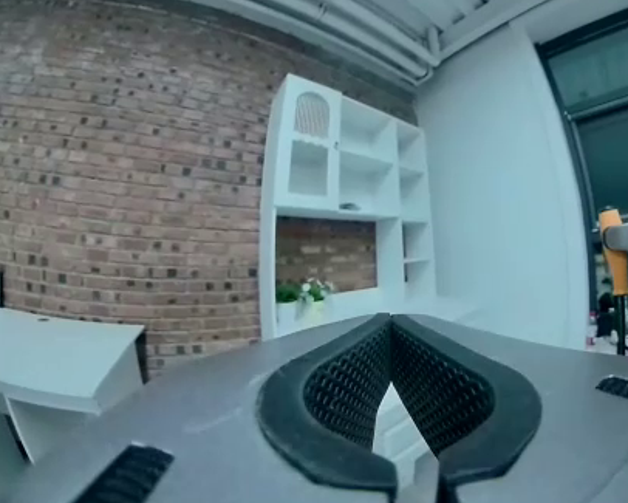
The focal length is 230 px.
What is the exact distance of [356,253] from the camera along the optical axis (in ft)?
4.90

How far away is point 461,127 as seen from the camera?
1.32 metres

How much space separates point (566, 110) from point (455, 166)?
925 mm

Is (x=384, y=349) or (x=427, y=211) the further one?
(x=427, y=211)

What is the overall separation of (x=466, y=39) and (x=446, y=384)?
2.21m

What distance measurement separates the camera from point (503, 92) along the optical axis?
978 millimetres

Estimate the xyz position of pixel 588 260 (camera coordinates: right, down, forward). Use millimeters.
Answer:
(1649, 173, 839)

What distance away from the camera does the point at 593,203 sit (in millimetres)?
762

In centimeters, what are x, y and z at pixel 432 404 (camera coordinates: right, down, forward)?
(4.1, 6.3, 7.9)

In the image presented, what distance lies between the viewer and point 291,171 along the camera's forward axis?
3.380ft

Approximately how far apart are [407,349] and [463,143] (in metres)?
1.79

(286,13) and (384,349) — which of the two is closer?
(384,349)

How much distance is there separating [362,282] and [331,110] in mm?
1048

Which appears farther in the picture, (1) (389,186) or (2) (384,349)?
(1) (389,186)

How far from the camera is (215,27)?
1.05 m

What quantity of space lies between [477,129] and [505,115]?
0.23m

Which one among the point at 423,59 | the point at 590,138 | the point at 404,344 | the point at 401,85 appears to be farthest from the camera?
the point at 401,85

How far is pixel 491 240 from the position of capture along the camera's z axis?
121.5cm

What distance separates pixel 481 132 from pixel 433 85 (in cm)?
73.1

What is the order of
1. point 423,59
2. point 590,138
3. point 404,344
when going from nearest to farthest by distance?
point 404,344, point 590,138, point 423,59

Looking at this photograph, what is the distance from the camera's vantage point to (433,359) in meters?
0.08

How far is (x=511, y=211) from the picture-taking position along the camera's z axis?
1.07 meters

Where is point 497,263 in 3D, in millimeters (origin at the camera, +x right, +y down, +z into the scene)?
(1124, 131, 1191)
